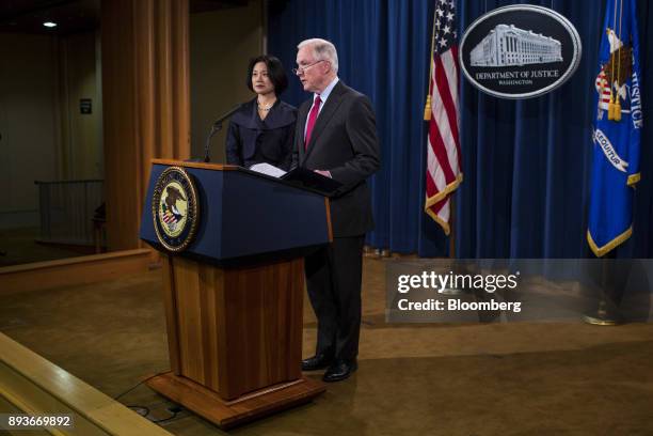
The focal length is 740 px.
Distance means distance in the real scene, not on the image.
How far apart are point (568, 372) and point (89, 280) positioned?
11.6 ft

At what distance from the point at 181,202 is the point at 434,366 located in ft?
5.05

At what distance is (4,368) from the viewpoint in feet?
8.63

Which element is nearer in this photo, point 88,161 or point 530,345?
point 530,345

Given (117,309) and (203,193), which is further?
(117,309)

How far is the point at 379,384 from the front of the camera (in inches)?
128

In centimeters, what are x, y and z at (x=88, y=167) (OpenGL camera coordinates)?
(-330, 70, -1023)

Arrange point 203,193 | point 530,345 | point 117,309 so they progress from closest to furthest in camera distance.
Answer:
point 203,193 < point 530,345 < point 117,309

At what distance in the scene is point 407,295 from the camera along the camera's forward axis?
5133mm

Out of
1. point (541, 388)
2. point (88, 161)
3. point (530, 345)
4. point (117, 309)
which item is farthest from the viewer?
point (88, 161)

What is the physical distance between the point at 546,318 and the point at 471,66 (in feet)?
5.63

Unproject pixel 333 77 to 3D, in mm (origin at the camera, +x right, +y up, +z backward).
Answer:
(29, 596, -3145)

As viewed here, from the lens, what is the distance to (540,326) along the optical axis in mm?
4250

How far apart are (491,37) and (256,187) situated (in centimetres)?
282

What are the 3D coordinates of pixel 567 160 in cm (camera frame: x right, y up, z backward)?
(165, 39, -506)

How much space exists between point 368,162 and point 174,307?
3.20 feet

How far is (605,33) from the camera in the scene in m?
4.21

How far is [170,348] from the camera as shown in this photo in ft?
9.82

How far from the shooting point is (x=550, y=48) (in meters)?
4.68

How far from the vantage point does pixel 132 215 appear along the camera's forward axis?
19.7 feet

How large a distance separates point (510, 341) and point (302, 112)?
171 centimetres

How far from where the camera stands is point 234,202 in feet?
8.36

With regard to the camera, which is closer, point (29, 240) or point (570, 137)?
point (570, 137)
